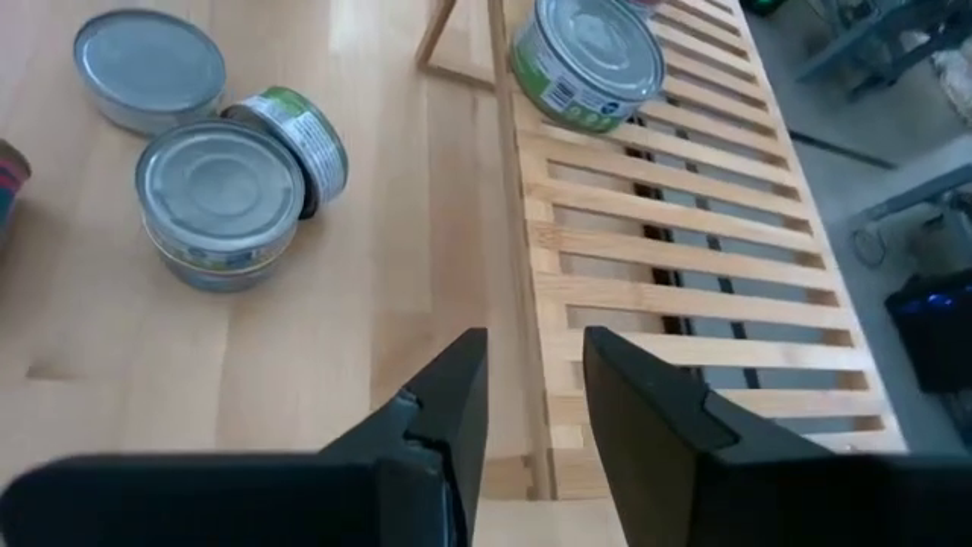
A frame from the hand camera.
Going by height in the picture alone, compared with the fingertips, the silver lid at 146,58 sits higher.
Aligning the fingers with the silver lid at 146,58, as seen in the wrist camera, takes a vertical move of 8 centimetres up.
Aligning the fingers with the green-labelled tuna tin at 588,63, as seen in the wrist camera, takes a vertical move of 7 centimetres up.
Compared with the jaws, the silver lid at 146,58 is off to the left.
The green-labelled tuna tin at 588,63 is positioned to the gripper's right.
